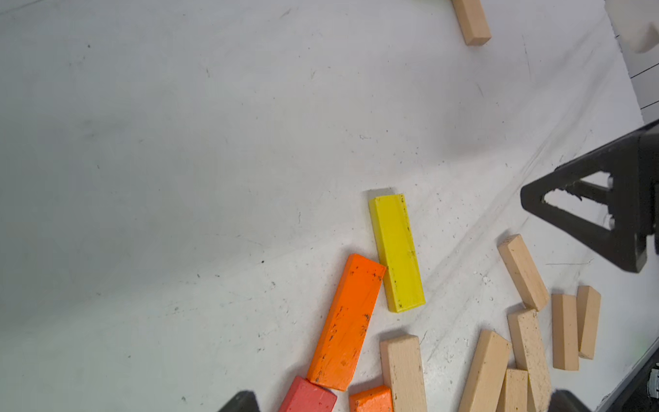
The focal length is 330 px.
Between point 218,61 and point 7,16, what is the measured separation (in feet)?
0.34

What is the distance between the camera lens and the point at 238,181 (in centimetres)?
24.8

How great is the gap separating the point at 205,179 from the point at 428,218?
0.599 ft

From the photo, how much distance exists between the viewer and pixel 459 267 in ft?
0.96

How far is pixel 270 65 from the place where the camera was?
0.899 feet

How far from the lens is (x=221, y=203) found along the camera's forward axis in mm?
242

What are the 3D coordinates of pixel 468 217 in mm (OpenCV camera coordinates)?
(140, 11, 309)

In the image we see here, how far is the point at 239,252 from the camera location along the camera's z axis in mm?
239

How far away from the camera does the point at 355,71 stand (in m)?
0.30

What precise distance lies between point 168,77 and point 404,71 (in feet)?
0.64

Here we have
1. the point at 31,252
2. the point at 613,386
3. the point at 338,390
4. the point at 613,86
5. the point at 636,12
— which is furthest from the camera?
the point at 613,86

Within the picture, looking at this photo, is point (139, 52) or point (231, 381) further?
point (139, 52)

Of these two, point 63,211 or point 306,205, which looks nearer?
point 63,211

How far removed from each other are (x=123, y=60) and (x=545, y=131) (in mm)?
421

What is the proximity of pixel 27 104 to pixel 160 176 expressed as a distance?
70 mm

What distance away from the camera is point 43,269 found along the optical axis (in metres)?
0.21

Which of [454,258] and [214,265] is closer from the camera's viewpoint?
[214,265]

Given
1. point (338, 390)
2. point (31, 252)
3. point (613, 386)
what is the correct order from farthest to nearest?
point (613, 386)
point (338, 390)
point (31, 252)

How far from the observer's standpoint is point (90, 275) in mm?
213

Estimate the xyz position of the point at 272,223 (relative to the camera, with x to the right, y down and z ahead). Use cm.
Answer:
(-3.8, 1.3, 24.9)

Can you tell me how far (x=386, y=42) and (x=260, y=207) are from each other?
19.4cm

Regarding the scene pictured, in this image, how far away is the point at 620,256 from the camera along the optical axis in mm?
149

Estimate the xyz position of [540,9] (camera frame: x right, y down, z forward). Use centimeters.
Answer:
(29.5, -25.9, 42.2)
